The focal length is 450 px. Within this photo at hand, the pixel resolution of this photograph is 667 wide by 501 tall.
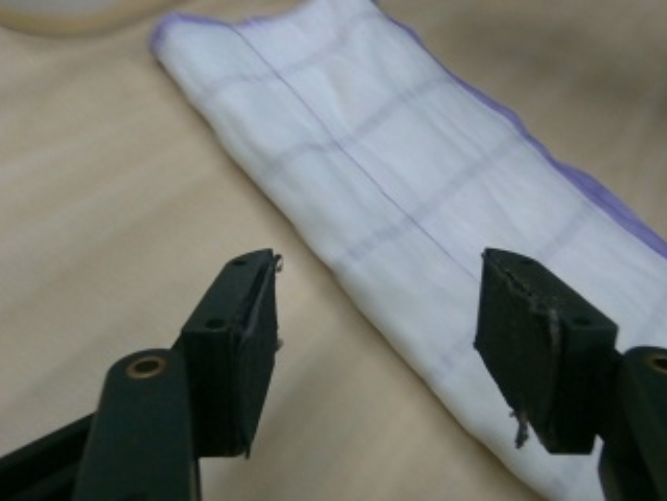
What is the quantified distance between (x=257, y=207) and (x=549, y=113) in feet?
0.58

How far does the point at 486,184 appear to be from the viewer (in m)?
0.21

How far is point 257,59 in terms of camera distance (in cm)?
21.7

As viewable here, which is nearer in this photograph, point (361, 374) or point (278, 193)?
point (361, 374)

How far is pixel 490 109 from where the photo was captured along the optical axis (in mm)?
239

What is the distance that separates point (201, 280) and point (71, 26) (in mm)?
136

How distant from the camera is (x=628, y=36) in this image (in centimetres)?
32.4

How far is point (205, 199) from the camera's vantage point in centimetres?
17.0

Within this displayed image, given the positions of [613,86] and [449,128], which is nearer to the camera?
[449,128]

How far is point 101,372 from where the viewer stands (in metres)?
0.13

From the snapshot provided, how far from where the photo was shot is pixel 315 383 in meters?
0.14

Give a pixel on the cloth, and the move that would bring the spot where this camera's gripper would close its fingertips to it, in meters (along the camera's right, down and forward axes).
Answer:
(403, 178), offset (0.018, -0.039, 0.084)

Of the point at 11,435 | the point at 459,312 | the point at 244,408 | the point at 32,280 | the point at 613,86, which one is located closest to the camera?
the point at 244,408

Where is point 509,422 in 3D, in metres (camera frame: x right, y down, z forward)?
(0.057, 0.056, 0.145)

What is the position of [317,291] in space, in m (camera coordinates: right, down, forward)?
(-0.005, 0.014, 0.158)

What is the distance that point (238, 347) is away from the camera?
72mm

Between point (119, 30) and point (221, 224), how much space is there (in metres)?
0.12

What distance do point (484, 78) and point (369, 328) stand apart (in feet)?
0.58
